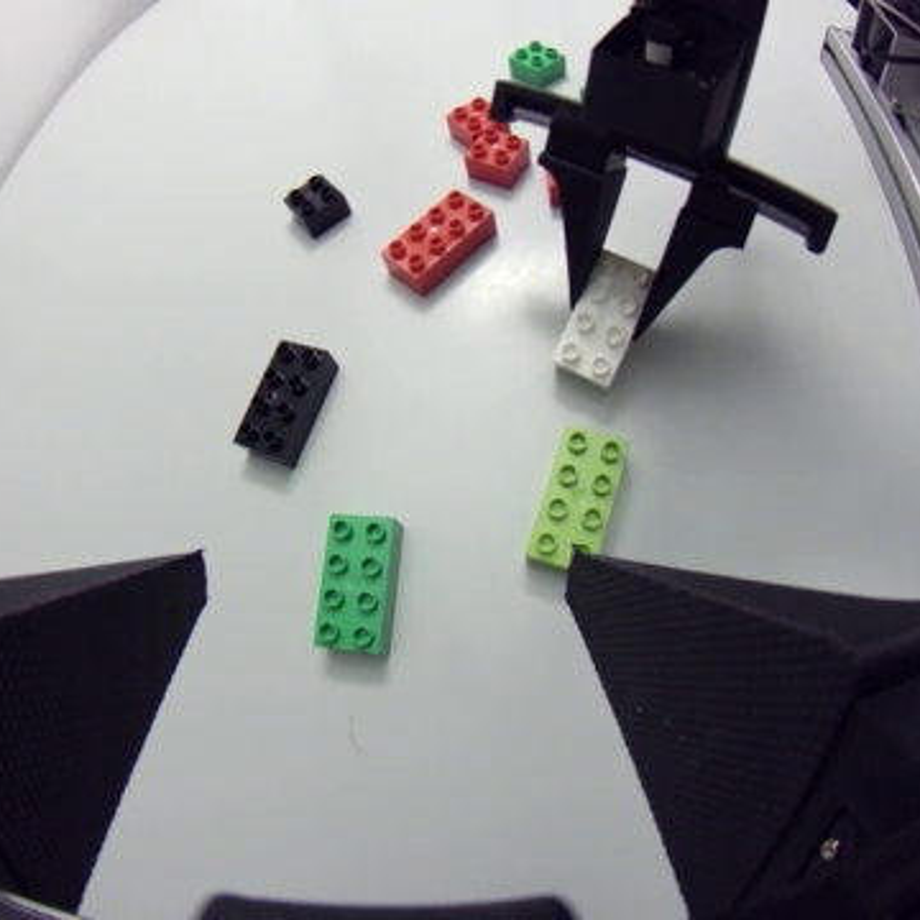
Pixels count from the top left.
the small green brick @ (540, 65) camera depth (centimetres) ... 36
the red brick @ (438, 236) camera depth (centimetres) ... 31
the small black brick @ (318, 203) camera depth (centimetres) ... 35
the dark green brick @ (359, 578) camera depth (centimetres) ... 25
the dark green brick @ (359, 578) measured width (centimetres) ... 3
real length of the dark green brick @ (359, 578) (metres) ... 0.06
